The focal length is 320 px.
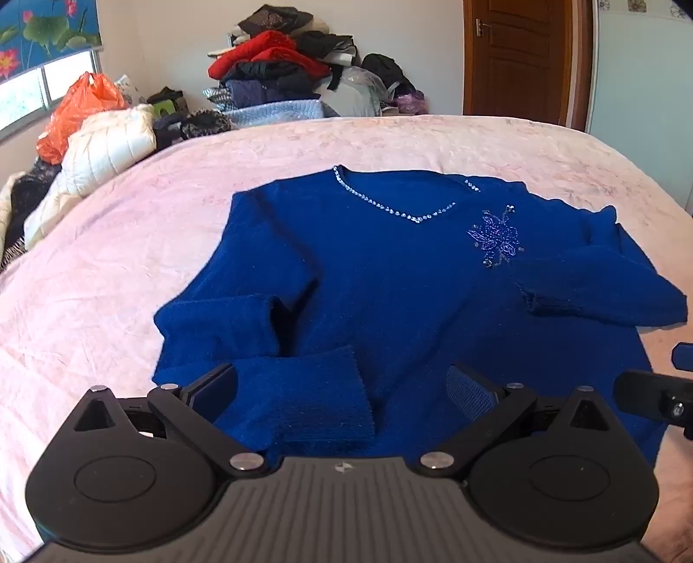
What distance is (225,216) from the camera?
1.281ft

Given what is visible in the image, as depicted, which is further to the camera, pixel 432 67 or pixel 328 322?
pixel 432 67

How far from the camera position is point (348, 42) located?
1.691m

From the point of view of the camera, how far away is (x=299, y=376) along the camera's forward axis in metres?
0.195

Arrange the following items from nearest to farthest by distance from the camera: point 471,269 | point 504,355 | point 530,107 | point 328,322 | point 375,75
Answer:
point 504,355
point 328,322
point 471,269
point 375,75
point 530,107

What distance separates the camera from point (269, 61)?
1.368 metres

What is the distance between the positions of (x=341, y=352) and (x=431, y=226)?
0.189m

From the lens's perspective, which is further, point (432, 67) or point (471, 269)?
point (432, 67)

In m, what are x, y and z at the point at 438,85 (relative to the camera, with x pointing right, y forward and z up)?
(0.709, 1.934, 1.469)

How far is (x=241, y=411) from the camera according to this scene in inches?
7.23

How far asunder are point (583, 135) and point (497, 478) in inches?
35.67

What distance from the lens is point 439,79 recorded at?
1.899 metres

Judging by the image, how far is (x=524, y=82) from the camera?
1.750 meters

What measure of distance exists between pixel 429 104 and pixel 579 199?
2.106m

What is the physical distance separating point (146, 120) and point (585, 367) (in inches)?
38.53

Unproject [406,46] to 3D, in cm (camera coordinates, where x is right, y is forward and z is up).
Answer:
(45.9, 176.2, 169.3)

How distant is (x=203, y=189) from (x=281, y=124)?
1.136 ft

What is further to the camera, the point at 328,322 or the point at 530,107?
the point at 530,107

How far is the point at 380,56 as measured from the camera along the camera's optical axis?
1.783 meters

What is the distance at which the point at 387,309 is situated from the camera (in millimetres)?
252

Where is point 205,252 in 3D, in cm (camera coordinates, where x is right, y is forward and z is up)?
(-15.1, 33.5, 4.0)

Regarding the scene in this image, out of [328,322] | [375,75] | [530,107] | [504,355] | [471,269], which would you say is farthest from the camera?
[530,107]

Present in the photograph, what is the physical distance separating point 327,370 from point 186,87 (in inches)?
111.65
